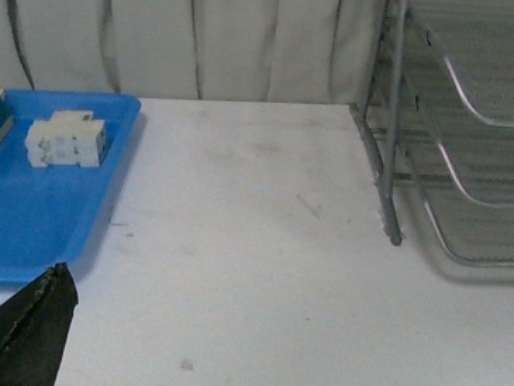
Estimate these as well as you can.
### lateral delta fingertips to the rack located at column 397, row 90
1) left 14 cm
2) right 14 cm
2)

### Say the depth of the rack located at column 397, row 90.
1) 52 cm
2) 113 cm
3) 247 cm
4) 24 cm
1)

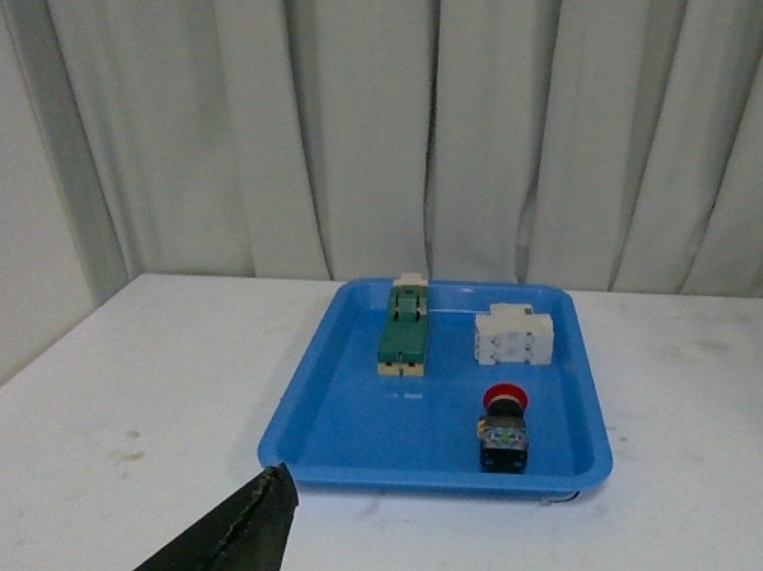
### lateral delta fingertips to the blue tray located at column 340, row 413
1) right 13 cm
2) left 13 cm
2)

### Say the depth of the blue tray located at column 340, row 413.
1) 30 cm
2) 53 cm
2)

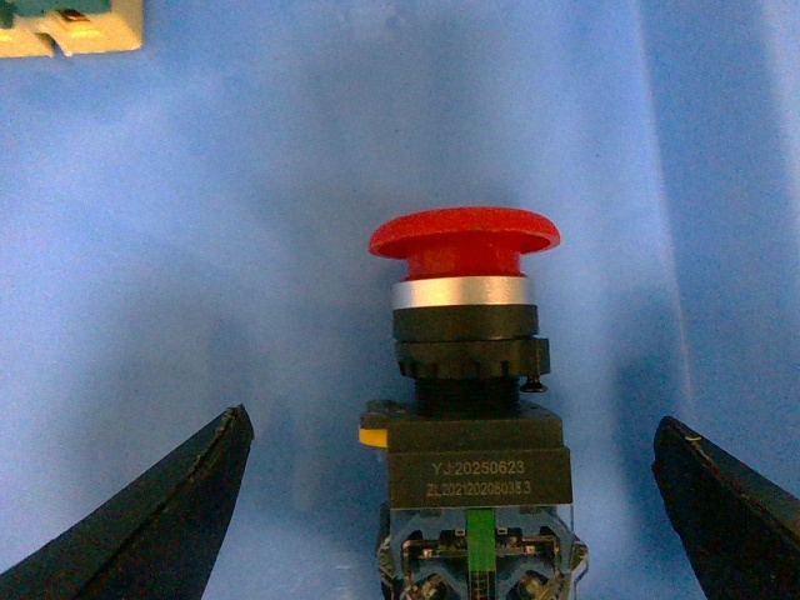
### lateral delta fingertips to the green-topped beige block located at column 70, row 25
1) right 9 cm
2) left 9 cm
2)

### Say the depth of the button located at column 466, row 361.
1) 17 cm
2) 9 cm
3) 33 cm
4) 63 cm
2)

